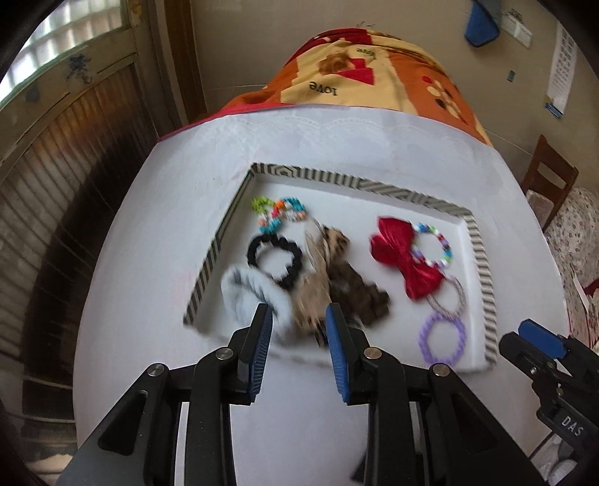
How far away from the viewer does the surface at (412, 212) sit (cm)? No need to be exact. 30
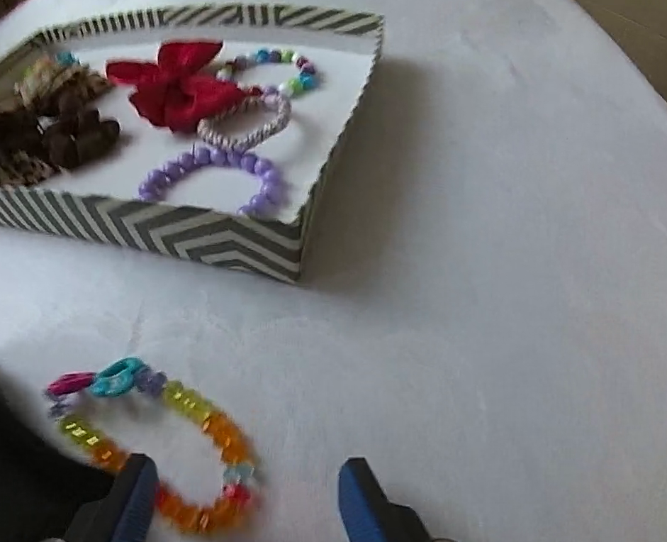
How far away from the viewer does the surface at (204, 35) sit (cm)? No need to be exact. 32
